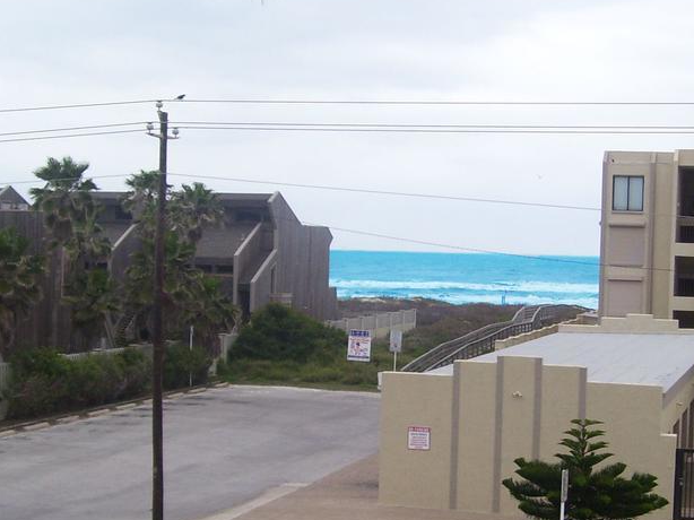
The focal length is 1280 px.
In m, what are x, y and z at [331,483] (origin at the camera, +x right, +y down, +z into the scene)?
(-0.42, 6.11, 34.84)

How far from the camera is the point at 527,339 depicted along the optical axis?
4688cm

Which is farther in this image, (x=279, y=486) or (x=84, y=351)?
(x=84, y=351)

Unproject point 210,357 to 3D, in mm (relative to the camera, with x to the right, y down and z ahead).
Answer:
(-6530, 4708, 61566)

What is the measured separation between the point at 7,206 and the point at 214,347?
618 inches

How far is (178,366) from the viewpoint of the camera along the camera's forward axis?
57648 millimetres

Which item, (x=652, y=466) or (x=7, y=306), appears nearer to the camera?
(x=652, y=466)

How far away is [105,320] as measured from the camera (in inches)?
2201

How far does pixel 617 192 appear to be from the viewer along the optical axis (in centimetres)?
6034

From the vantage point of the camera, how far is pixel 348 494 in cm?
3304

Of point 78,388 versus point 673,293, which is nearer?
point 78,388

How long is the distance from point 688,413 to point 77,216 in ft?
97.2

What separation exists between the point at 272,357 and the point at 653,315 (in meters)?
18.9

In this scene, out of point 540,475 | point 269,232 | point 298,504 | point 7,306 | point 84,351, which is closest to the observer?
point 540,475

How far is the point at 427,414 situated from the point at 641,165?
106 ft

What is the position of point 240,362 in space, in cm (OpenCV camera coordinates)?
(-534, 513, 6414)

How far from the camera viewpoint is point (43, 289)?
53.7m

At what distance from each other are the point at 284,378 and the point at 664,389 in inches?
1339

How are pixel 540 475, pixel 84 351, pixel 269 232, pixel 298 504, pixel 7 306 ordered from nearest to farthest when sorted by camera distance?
pixel 540 475 → pixel 298 504 → pixel 7 306 → pixel 84 351 → pixel 269 232

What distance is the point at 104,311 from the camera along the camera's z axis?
2158 inches

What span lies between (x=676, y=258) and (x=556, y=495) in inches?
1453

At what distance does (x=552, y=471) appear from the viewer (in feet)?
84.8

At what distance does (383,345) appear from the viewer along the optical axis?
7948cm
